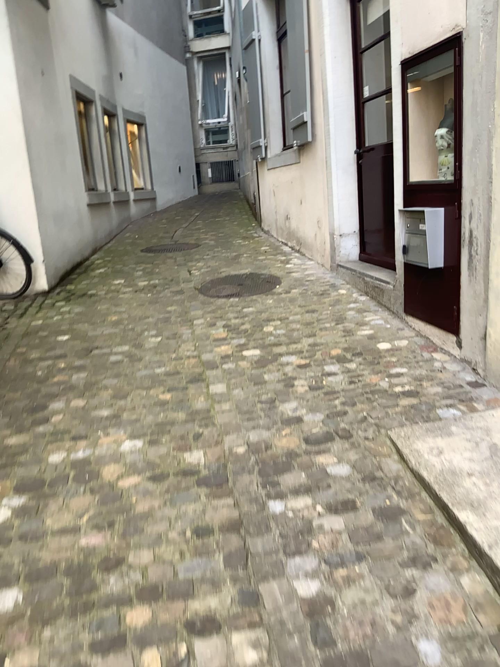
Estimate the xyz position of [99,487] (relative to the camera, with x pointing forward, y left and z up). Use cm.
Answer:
(221, 60, -64)

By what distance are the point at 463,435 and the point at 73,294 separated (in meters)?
3.72

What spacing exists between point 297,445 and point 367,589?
78cm

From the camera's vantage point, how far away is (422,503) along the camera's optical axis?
194 cm

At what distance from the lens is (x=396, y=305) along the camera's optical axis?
3623 mm

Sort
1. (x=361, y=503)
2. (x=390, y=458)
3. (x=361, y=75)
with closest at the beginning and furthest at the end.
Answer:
(x=361, y=503)
(x=390, y=458)
(x=361, y=75)

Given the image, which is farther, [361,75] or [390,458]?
[361,75]

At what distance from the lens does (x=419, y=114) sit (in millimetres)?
3230

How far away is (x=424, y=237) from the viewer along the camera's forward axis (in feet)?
10.2

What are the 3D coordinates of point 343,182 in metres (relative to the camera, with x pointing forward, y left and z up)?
(4.59, -0.78, 1.19)

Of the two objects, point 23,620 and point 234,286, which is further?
point 234,286

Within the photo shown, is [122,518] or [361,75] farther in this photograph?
[361,75]

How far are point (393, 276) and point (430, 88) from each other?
1.18 m

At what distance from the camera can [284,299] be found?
4.25 m

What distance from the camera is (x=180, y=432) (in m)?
2.55

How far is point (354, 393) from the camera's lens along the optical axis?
2.73 meters

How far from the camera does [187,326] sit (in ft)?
12.8

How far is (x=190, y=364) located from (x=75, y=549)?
1491 mm

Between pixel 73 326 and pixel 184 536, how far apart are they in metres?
2.57

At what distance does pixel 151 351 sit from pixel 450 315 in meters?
1.79

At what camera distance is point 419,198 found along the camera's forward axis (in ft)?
10.4

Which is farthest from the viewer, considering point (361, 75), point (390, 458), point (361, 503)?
point (361, 75)

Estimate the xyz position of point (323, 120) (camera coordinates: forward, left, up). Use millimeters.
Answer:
(4711, -628, 1749)
